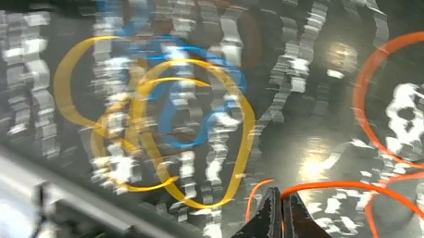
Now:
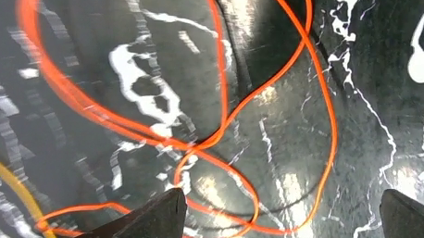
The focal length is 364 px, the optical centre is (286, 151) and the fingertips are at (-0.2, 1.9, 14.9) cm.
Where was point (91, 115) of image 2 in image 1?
[351, 113]
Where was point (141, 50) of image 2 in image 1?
[423, 92]
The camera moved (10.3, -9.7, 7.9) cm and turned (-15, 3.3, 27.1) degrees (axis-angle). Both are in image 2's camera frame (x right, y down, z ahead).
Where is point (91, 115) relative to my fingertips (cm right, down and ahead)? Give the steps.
In image 1: (351, 113)
Lens distortion: small
Corrected for the turn = (351, 113) rotated by (15, -3.3, -27.1) degrees = (285, -7)
Parallax in x = 285 − 91 = 194 px
Pixels from centre = 285 − 286 = -1 px
Depth = (focal length × move right − pixels from centre × move ahead) / parallax = (364 × 10.3 − (-1) × 7.9) / 194 = (3749.2 − (-7.9)) / 194 = 3757.1 / 194 = 19.4 cm
Right of the camera = (x − centre x) × depth / focal length = (91 − 286) × 19.4 / 364 = -10.4 cm
Down from the camera = (y − centre y) × depth / focal length = (115 − 151) × 19.4 / 364 = -1.9 cm
From the fingertips = (right, down, depth) − fingertips = (-10.4, -1.9, 19.4) − (-0.2, 1.9, 14.9) = (-10.2, -3.8, 4.5) cm
Between the fingers? no
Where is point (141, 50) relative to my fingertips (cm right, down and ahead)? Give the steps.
In image 1: (423, 92)
Lens distortion: small
Corrected for the turn = (423, 92) rotated by (15, -3.3, -27.1) degrees = (344, -65)
Parallax in x = 344 − 141 = 203 px
Pixels from centre = 344 − 286 = 58 px
Depth = (focal length × move right − pixels from centre × move ahead) / parallax = (364 × 10.3 − 58 × 7.9) / 203 = (3749.2 − 458.2) / 203 = 3291 / 203 = 16.2 cm
Right of the camera = (x − centre x) × depth / focal length = (141 − 286) × 16.2 / 364 = -6.5 cm
Down from the camera = (y − centre y) × depth / focal length = (50 − 151) × 16.2 / 364 = -4.5 cm
From the fingertips = (right, down, depth) − fingertips = (-6.5, -4.5, 16.2) − (-0.2, 1.9, 14.9) = (-6.3, -6.4, 1.3) cm
Between the fingers? no
